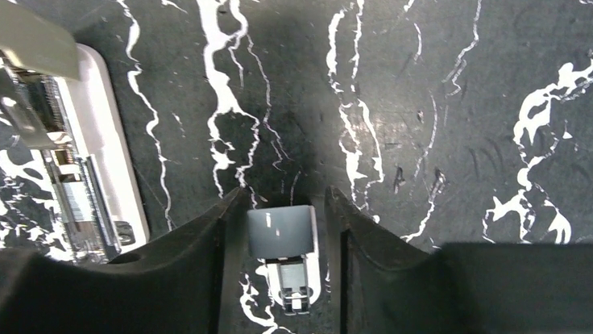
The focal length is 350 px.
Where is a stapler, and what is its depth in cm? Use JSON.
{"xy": [64, 93], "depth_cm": 13.1}
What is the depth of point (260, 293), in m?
0.202
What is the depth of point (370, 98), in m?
0.164
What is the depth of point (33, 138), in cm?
12.7
